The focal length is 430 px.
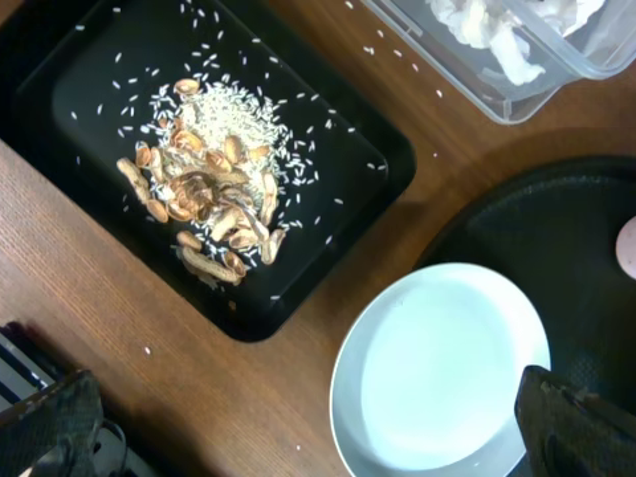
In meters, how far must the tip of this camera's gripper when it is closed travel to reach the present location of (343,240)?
0.248

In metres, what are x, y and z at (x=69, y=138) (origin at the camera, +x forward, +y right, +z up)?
(0.322, -0.189, 0.076)

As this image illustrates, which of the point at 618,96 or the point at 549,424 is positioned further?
the point at 618,96

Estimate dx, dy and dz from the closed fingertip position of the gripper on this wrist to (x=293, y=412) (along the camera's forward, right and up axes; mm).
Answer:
(252, -18, -107)

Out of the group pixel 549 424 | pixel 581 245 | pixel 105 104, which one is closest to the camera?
pixel 549 424

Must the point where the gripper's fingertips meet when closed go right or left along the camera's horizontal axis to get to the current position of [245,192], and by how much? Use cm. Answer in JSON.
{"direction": "left", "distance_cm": 5.3}

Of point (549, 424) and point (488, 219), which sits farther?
point (488, 219)

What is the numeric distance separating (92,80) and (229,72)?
4.10 inches

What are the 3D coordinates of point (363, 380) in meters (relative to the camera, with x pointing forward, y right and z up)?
(0.334, 0.035, -0.111)

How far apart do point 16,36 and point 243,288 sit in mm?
240

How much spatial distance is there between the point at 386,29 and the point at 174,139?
18.9cm

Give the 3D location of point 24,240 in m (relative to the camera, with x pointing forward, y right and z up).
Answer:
(0.323, -0.224, -0.002)

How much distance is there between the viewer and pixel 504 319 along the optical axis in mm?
351

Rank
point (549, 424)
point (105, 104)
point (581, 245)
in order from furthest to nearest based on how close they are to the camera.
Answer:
point (581, 245) → point (105, 104) → point (549, 424)

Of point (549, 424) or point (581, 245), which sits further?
point (581, 245)

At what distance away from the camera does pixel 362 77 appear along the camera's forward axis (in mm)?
343

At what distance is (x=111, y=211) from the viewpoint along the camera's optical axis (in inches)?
12.83

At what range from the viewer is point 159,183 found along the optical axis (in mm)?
327

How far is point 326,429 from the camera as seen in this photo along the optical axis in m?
0.351

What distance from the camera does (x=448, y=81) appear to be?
1.148 feet

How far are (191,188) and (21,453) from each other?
0.272 m

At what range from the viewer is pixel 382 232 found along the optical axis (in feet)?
1.145

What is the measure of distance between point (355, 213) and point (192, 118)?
0.146m

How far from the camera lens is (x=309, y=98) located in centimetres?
33.7

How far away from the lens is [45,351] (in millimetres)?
327

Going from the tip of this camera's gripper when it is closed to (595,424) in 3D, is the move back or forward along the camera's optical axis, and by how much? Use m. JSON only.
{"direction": "back", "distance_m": 0.025}
